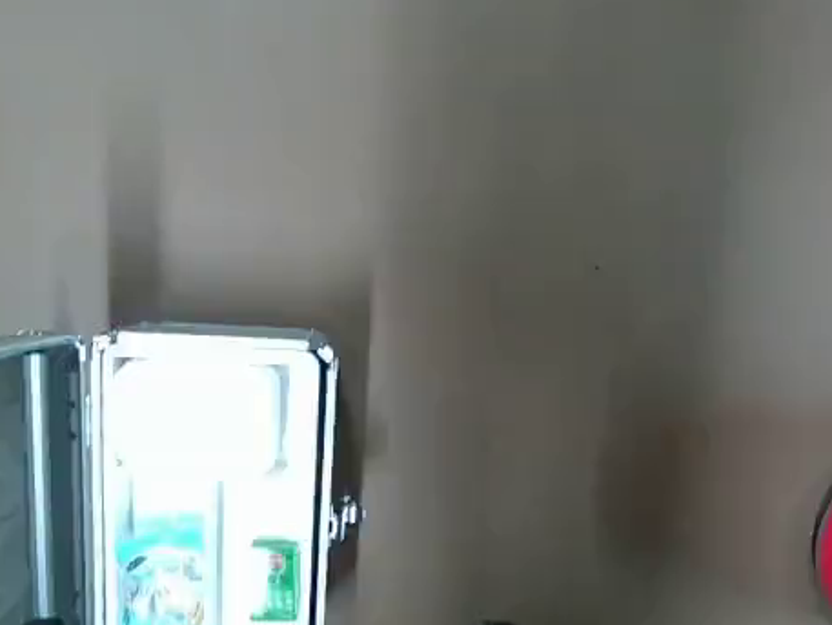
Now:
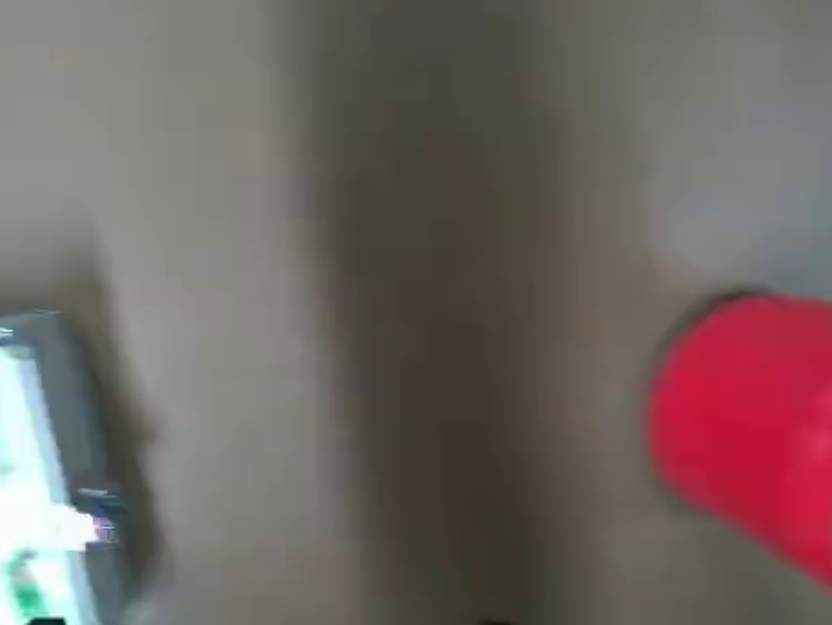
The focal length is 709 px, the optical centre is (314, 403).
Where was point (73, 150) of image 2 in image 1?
[370, 195]
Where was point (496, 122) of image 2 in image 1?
[741, 238]
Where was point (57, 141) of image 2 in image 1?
[358, 184]
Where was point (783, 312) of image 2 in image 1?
out of view
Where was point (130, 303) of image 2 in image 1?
[385, 335]
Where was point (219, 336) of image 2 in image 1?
[455, 379]
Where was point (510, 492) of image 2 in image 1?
[681, 571]
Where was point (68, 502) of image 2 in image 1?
[334, 502]
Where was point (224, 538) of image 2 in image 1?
[414, 562]
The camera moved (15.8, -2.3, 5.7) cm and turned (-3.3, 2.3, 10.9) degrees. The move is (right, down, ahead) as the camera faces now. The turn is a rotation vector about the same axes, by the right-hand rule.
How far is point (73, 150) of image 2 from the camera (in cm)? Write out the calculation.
Match in image 1: (370, 195)
Lens distortion: small
With the camera's turn undone = (370, 195) rotated by (3.3, -2.3, -10.9) degrees = (297, 146)
Shift in x = 297 - 73 = 224 px
Pixels from centre = 297 - 314 = -17 px
Depth = (focal length · move right - pixels from centre · move ahead) / shift = (709 · 15.8 - (-17) · 5.7) / 224 = (11202.2 - (-96.9)) / 224 = 11299.1 / 224 = 50.4 cm
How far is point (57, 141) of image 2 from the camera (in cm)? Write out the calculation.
Match in image 1: (358, 184)
Lens distortion: small
With the camera's turn undone = (358, 184) rotated by (3.3, -2.3, -10.9) degrees = (283, 137)
Shift in x = 283 - 57 = 226 px
Pixels from centre = 283 - 314 = -31 px
Depth = (focal length · move right - pixels from centre · move ahead) / shift = (709 · 15.8 - (-31) · 5.7) / 226 = (11202.2 - (-176.7)) / 226 = 11378.9 / 226 = 50.3 cm
